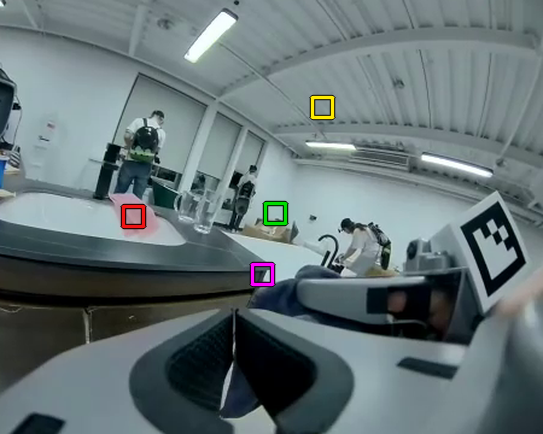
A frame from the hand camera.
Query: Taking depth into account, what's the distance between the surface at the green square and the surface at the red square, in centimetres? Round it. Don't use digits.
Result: Five hundred eight centimetres.
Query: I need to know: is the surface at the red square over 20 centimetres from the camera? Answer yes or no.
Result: Yes.
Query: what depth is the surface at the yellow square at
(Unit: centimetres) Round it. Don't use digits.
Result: Three hundred sixteen centimetres.
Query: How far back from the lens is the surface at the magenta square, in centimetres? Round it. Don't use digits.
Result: Forty-six centimetres.
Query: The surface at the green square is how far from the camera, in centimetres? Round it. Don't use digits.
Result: Five hundred fifty-one centimetres.
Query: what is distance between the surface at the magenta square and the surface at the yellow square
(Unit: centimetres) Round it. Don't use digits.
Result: Three hundred sixty centimetres.
